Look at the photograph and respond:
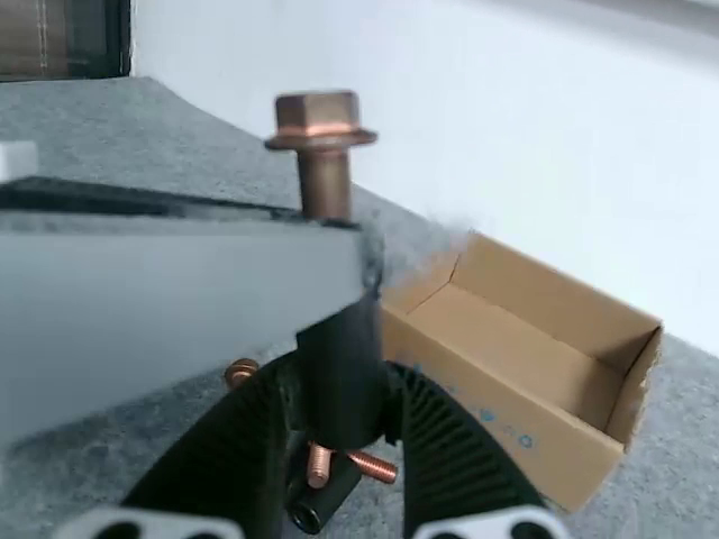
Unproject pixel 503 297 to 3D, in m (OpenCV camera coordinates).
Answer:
(0.101, 0.021, 0.389)

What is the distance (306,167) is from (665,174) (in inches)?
15.23

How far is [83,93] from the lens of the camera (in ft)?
1.99

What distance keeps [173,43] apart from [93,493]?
0.60 metres

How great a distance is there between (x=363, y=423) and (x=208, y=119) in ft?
1.94

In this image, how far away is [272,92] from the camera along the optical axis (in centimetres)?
58.8

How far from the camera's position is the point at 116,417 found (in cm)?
24.7

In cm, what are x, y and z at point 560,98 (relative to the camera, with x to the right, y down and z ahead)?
(15.6, -14.3, 42.2)

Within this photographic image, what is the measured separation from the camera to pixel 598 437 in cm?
23.1

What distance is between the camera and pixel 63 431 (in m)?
0.23

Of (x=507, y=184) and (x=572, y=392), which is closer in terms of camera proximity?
(x=572, y=392)

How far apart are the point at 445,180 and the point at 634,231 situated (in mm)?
175

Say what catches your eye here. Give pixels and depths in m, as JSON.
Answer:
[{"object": "black cylindrical sleeve", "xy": [337, 387], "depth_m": 0.113}]

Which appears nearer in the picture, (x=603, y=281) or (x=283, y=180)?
(x=603, y=281)

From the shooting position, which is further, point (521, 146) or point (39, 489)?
point (521, 146)

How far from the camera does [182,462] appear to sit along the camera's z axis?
86 mm

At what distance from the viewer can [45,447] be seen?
22.6cm

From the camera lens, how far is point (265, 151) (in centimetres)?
58.3
